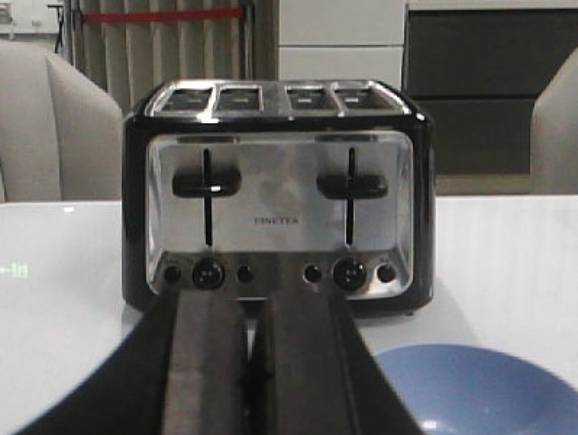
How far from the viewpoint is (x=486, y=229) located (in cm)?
83.4

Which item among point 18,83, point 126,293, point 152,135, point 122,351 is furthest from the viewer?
point 18,83

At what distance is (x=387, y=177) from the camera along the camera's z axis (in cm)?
56.3

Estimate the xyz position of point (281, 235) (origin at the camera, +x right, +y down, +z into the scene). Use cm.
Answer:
(-0.6, 1.5, 57.4)

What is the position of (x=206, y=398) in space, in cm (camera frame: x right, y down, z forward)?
(-1.0, 2.2, 8.7)

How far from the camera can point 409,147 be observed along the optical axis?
0.555 m

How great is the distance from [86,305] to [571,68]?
1.400 m

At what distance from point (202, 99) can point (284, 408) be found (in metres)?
0.590

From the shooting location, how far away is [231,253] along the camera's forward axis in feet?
1.890

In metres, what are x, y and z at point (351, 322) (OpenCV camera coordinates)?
(0.009, 0.016, 0.108)

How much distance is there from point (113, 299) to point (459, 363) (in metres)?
0.323

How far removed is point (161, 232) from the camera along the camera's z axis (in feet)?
1.858

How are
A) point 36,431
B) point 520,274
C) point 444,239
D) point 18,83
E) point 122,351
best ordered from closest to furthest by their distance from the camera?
point 36,431 → point 122,351 → point 520,274 → point 444,239 → point 18,83

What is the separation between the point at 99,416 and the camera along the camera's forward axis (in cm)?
7.9

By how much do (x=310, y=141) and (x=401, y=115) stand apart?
75 millimetres

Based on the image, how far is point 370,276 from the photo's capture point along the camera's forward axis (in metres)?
0.580

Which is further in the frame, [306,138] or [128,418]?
[306,138]

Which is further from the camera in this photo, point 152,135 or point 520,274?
point 520,274

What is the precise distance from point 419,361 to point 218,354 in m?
0.373

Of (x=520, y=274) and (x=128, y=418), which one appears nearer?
(x=128, y=418)

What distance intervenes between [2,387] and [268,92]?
36.1 centimetres

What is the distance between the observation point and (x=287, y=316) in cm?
10.8

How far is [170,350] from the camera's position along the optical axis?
0.097m
